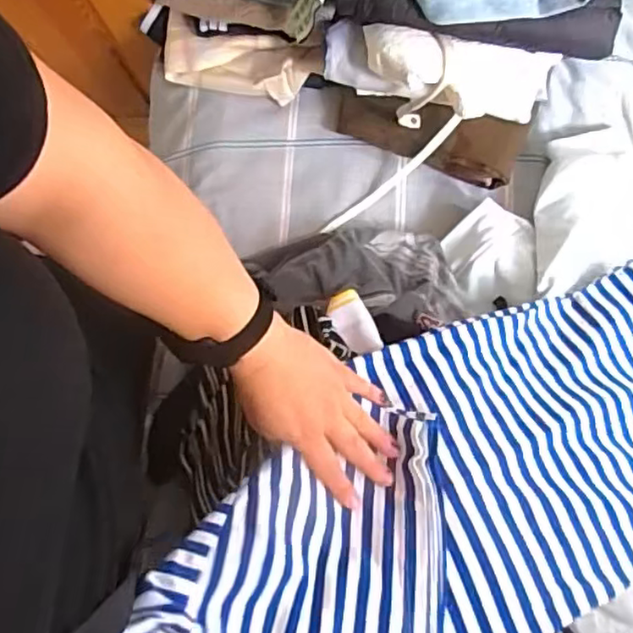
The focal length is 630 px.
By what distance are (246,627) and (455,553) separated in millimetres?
168

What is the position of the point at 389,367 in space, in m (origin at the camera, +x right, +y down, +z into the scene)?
(0.069, 0.042, 0.577)

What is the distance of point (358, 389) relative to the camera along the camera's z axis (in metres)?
0.553

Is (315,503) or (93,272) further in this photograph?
(315,503)

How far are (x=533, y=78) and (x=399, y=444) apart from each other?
444 millimetres

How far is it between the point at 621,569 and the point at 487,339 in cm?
21.9

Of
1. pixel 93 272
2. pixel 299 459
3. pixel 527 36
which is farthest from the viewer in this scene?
pixel 527 36

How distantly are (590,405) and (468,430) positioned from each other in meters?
0.129

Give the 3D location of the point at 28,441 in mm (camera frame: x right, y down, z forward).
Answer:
(-204, 85, 476)

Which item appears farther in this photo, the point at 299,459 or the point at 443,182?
the point at 443,182

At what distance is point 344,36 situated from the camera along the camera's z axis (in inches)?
26.48

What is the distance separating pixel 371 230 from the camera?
29.21 inches

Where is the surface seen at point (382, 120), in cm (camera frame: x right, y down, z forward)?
(8.2, -23.8, 72.9)

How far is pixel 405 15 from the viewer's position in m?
0.601

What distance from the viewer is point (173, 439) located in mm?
715

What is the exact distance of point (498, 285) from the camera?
0.698 metres

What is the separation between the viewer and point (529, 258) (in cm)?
70.1

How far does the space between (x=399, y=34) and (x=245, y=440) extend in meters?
0.439

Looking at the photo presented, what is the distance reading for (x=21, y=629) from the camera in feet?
1.483

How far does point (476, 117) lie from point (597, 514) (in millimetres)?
426

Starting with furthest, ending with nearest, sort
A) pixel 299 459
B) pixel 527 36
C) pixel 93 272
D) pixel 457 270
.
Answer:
pixel 457 270 → pixel 527 36 → pixel 299 459 → pixel 93 272

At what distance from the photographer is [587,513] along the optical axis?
21.52 inches
